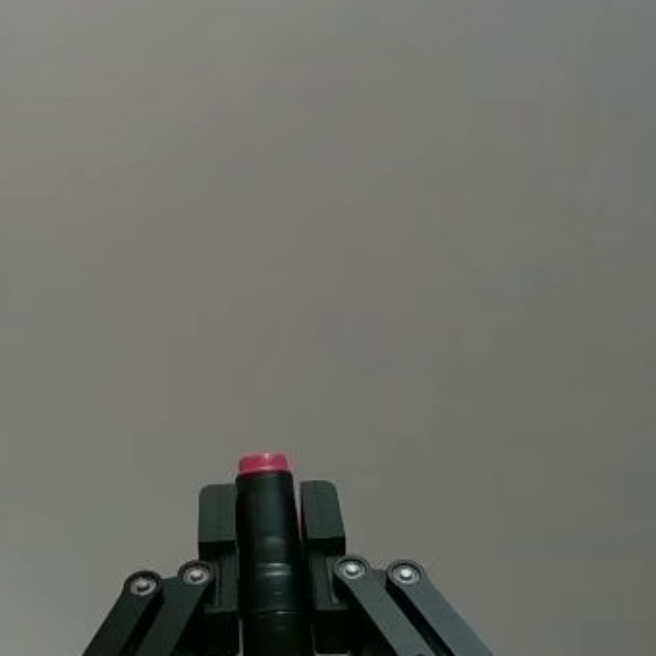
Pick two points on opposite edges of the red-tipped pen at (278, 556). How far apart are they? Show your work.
Real size ≈ 1.3 cm
Edges: (239, 559), (306, 555)
Size in pixels = √((306 - 239)² + (559 - 555)²) = 67 px
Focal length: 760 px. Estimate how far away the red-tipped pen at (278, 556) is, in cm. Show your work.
Depth = focal length · real size / size in pixels = 760 · 1.3 / 67 = 14.7 cm
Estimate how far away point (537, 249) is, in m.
0.303
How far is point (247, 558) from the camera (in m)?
0.143
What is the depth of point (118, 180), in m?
0.420
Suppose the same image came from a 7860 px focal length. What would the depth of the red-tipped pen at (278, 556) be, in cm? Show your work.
Depth = focal length · real size / size in pixels = 7860 · 1.3 / 67 = 152.5 cm
